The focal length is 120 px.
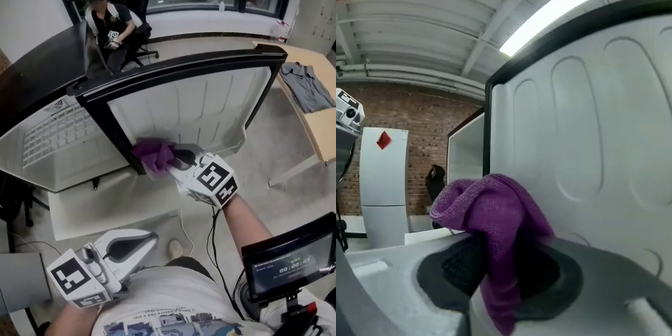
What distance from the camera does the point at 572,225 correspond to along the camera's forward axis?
94 mm

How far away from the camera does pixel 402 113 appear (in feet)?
4.608

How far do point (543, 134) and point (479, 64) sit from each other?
7.303ft

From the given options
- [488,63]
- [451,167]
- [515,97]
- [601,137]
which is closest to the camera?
[601,137]

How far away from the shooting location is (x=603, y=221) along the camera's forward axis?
75 mm

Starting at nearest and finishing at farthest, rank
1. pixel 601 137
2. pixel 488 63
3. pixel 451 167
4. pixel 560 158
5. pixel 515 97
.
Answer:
pixel 601 137
pixel 560 158
pixel 515 97
pixel 451 167
pixel 488 63

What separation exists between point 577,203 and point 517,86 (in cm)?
16.0

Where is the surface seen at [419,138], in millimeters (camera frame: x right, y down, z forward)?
(-1270, -454, 1561)

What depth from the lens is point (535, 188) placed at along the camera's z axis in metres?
0.127

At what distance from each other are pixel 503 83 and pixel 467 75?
2.109 m

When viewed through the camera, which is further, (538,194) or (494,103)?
(494,103)

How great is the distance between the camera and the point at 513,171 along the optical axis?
152 mm

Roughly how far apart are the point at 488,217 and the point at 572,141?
0.095 meters

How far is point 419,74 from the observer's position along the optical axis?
124.6cm

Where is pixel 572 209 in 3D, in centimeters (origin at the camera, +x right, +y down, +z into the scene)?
(6.1, 3.7, 9.6)

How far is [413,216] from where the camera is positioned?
146.0cm

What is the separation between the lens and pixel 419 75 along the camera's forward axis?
49.36 inches

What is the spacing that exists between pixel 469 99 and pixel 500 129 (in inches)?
89.91

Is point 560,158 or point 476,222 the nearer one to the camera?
point 476,222

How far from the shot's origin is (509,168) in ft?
0.511

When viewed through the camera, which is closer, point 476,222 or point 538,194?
point 476,222

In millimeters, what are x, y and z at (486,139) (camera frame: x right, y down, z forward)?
(-26, -43, 177)

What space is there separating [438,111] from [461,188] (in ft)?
6.955
